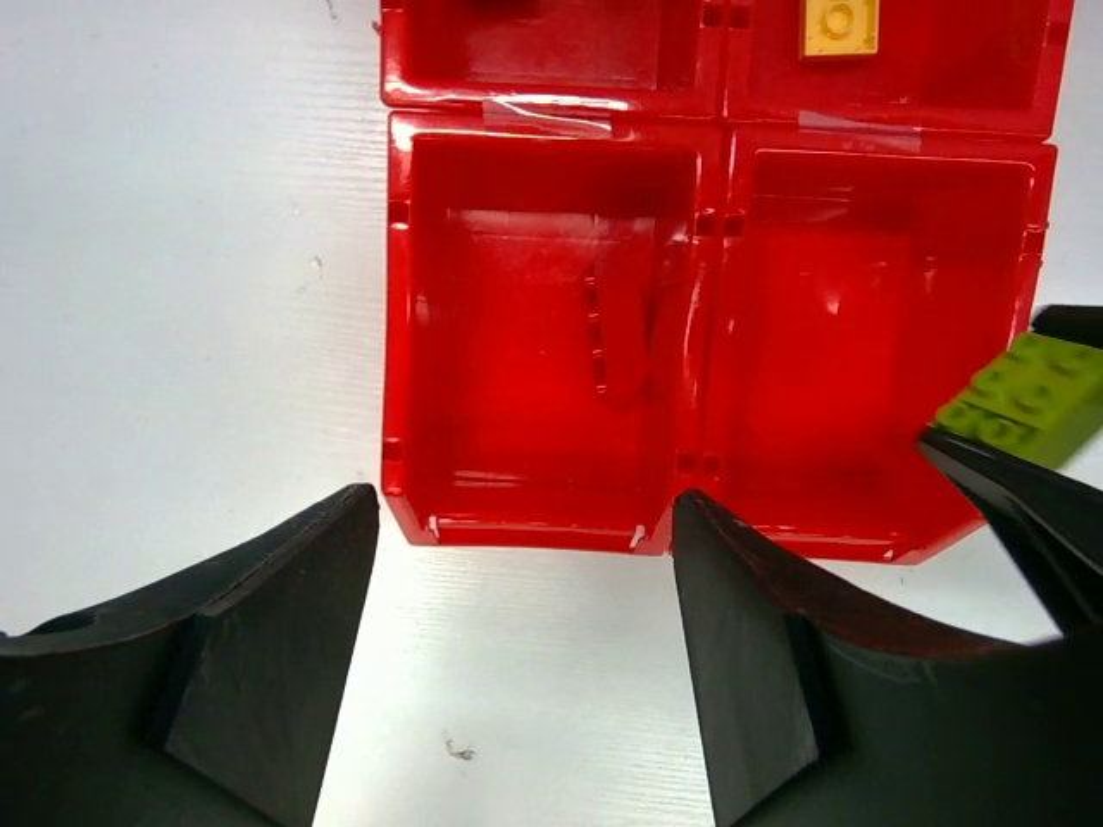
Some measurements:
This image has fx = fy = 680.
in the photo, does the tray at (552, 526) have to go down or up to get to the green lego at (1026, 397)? up
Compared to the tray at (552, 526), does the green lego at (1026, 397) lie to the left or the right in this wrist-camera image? right
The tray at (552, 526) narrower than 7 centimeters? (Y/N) N
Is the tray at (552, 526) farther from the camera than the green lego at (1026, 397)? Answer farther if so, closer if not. farther
